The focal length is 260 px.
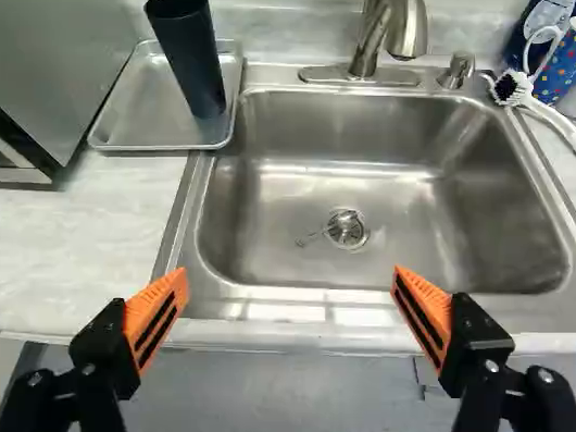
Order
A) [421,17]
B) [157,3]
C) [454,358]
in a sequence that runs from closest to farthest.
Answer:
[454,358]
[421,17]
[157,3]

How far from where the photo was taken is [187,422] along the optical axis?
82.2cm

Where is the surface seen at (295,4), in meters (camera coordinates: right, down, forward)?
(0.014, -0.419, 0.502)

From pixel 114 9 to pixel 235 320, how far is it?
613 mm

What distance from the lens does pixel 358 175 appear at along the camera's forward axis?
615 mm

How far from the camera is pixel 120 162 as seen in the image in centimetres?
41.9

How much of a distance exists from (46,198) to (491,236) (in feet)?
2.431

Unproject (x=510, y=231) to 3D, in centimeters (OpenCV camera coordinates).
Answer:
(36.7, 2.5, 42.3)

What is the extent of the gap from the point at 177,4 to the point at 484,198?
1.968ft

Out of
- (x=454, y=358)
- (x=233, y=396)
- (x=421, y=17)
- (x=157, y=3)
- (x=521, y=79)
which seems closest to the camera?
(x=454, y=358)

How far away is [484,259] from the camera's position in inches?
18.65

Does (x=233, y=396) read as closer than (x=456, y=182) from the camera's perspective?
No

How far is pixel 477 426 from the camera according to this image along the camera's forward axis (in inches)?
3.29

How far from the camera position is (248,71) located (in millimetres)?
534

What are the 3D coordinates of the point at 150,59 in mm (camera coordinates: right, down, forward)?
(-293, -333, 538)

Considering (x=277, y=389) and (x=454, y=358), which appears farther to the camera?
(x=277, y=389)

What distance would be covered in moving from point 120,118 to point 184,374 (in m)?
0.847

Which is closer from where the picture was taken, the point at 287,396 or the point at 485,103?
the point at 485,103

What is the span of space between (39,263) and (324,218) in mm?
486

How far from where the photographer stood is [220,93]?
0.422m

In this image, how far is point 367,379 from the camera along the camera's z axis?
889mm

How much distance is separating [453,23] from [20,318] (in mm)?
859

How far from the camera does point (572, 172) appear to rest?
0.411m
